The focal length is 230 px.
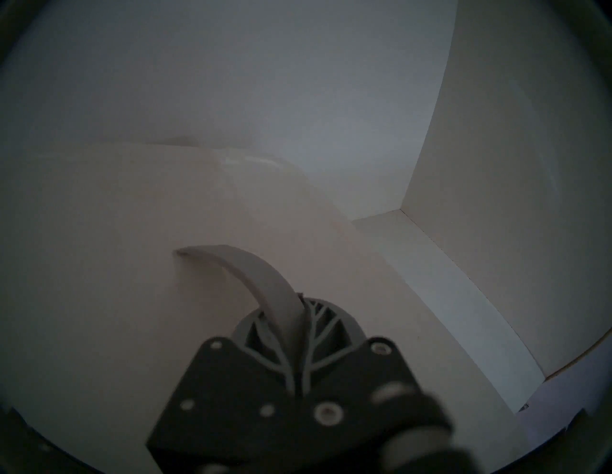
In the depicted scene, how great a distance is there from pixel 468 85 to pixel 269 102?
36.5 centimetres

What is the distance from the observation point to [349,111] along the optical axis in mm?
398

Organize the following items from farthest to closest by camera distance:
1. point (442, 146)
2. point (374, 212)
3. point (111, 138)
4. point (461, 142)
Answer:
point (374, 212), point (442, 146), point (461, 142), point (111, 138)

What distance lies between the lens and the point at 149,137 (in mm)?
310

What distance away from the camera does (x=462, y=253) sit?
0.486 m

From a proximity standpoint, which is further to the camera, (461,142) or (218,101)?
(461,142)

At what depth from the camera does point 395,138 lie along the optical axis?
0.473m

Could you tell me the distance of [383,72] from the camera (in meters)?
0.365

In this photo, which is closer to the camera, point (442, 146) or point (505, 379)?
point (505, 379)

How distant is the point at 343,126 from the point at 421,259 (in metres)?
0.332

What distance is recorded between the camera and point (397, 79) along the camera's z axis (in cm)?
38.4

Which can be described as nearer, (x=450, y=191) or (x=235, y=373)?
(x=235, y=373)

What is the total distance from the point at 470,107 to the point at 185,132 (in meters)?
0.497

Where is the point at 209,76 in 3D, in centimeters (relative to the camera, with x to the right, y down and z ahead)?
(-12.6, -21.3, 28.8)

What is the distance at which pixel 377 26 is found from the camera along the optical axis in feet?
1.013

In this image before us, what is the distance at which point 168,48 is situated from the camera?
245mm

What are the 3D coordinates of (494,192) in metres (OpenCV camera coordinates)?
(0.354, -0.075, 0.383)

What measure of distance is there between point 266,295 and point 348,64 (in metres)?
0.390

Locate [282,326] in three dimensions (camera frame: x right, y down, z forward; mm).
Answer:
(-8, 39, 95)

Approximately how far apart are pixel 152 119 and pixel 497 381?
668mm

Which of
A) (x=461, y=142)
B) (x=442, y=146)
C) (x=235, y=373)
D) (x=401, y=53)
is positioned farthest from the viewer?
(x=442, y=146)

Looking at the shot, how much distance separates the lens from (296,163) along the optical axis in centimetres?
43.2

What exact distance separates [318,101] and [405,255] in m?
0.370
